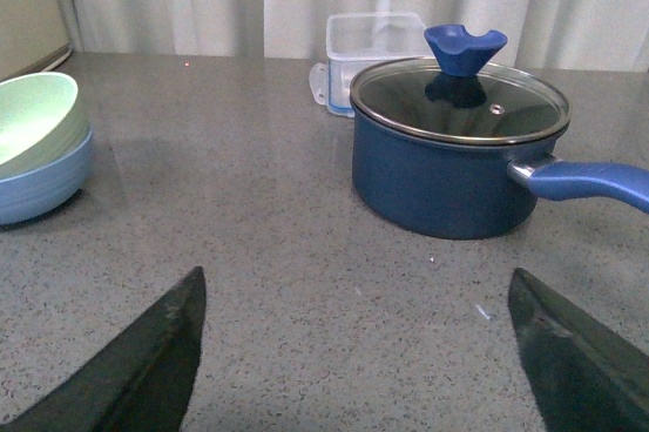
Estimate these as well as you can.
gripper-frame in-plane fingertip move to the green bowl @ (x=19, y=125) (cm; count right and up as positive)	(-27.3, -10.2)
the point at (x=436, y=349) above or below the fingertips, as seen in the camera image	below
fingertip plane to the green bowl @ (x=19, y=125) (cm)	30.9
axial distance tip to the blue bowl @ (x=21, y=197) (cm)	20.5
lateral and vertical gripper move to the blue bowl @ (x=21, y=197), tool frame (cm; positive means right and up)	(-21.7, -11.3)
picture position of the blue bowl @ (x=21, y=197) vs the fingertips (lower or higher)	higher
